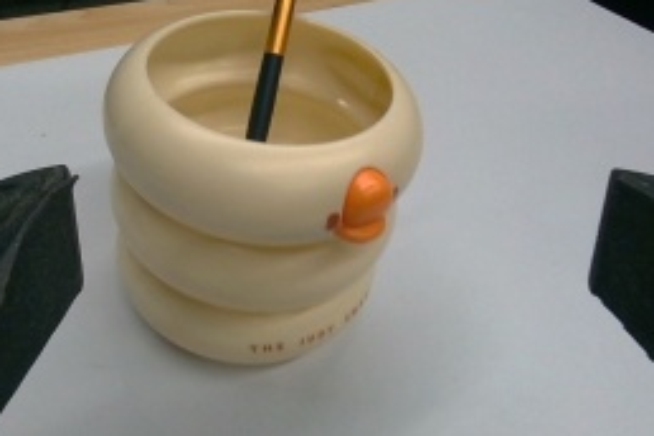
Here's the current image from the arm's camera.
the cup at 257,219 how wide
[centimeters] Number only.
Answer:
9.7
